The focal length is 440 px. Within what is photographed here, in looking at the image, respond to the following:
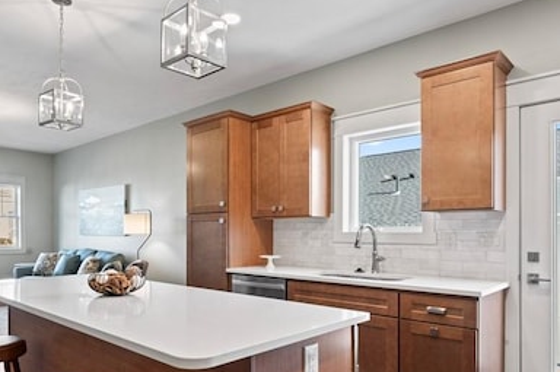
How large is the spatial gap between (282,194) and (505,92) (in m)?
1.90

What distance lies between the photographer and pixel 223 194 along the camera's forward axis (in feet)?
13.8

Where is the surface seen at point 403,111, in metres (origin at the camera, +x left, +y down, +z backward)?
(-0.98, -0.58, -3.67)

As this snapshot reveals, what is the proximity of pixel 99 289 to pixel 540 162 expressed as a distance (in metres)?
2.83

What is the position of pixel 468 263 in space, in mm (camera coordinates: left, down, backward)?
(-1357, 571, -3222)

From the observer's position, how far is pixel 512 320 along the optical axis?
297 cm

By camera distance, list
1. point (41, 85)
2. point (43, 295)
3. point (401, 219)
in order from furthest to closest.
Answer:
1. point (41, 85)
2. point (401, 219)
3. point (43, 295)

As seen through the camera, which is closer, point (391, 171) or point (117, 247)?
point (391, 171)

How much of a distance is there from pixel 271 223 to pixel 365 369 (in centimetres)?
195

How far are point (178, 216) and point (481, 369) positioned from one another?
13.3 ft

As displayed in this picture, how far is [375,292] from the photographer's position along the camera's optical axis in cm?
295

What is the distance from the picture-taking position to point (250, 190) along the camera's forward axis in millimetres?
4351

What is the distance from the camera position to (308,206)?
3842 mm

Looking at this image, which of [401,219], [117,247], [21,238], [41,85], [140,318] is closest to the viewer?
[140,318]

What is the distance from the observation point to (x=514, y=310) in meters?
2.97

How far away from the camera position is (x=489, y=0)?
3.18 metres

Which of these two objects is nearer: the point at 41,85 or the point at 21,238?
the point at 41,85

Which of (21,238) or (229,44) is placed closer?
(229,44)

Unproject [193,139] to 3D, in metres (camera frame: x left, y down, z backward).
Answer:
(0.93, -0.48, -4.65)

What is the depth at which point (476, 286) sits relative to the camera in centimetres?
274

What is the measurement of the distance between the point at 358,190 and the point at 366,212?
8.7 inches

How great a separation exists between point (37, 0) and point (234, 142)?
192 centimetres

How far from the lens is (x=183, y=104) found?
18.0ft
